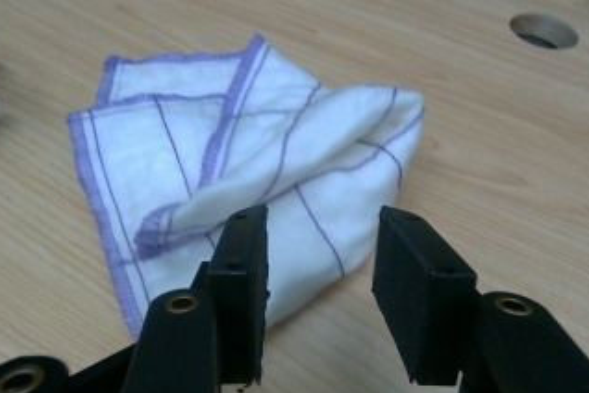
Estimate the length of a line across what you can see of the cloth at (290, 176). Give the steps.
Real span ≈ 14.4 cm
Edges: (92, 205), (409, 160)
Span in pixels = √((409 - 92)² + (205 - 160)²) = 320 px
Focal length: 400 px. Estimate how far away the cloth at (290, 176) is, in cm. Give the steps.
Distance from the camera = focal length × real span / span in pixels = 400 × 14.4 / 320 = 18.0 cm
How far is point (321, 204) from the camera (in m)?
0.17
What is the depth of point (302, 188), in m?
0.17
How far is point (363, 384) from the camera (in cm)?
15.5
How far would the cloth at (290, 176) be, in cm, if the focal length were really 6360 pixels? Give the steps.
Distance from the camera = focal length × real span / span in pixels = 6360 × 14.4 / 320 = 286.2 cm
